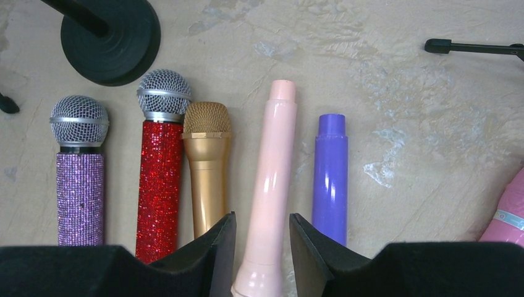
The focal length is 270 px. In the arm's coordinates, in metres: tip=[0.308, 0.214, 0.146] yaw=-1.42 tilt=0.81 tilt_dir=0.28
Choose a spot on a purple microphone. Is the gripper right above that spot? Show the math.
Purple microphone: at (79, 120)
Going straight down, the gripper lands at: (277, 198)
Gap right in the image: about -0.191 m
Gap up in the image: about 0.075 m
Image right, in the arm's axes = (cos(yaw), sin(yaw)) = (cos(-1.42), sin(-1.42)) = (0.150, -0.989)
Image up, in the arm's axes = (-sin(yaw), cos(yaw)) = (0.989, 0.150)
Move = gap right * image right + gap up * image up = -0.191 * (0.150, -0.989) + 0.075 * (0.989, 0.150) = (0.046, 0.200) m
Goal = tip + move = (0.308, 0.214) + (0.046, 0.200) = (0.354, 0.414) m
Length of the move = sqrt(0.046^2 + 0.200^2) = 0.205 m
Lined up (within 0.02 m)? 0.205 >= 0.02, so no
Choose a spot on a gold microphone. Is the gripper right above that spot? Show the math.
Gold microphone: at (206, 135)
Going straight down, the gripper lands at: (277, 198)
Gap right in the image: about -0.062 m
Gap up in the image: about 0.057 m
Image right, in the arm's axes = (cos(yaw), sin(yaw)) = (cos(-1.42), sin(-1.42)) = (0.150, -0.989)
Image up, in the arm's axes = (-sin(yaw), cos(yaw)) = (0.989, 0.150)
Move = gap right * image right + gap up * image up = -0.062 * (0.150, -0.989) + 0.057 * (0.989, 0.150) = (0.047, 0.070) m
Goal = tip + move = (0.308, 0.214) + (0.047, 0.070) = (0.355, 0.284) m
Length of the move = sqrt(0.047^2 + 0.070^2) = 0.084 m
Lined up (within 0.02 m)? 0.084 >= 0.02, so no
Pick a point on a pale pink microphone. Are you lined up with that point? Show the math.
Pale pink microphone: at (259, 276)
Going straight down, the gripper lands at: (277, 198)
Gap right in the image: about -0.017 m
Gap up in the image: about -0.070 m
Image right, in the arm's axes = (cos(yaw), sin(yaw)) = (cos(-1.42), sin(-1.42)) = (0.150, -0.989)
Image up, in the arm's axes = (-sin(yaw), cos(yaw)) = (0.989, 0.150)
Move = gap right * image right + gap up * image up = -0.017 * (0.150, -0.989) + (-0.070) * (0.989, 0.150) = (-0.072, 0.006) m
Goal = tip + move = (0.308, 0.214) + (-0.072, 0.006) = (0.236, 0.220) m
Length of the move = sqrt((-0.072)^2 + 0.006^2) = 0.072 m
Lined up (within 0.02 m)? 0.072 >= 0.02, so no
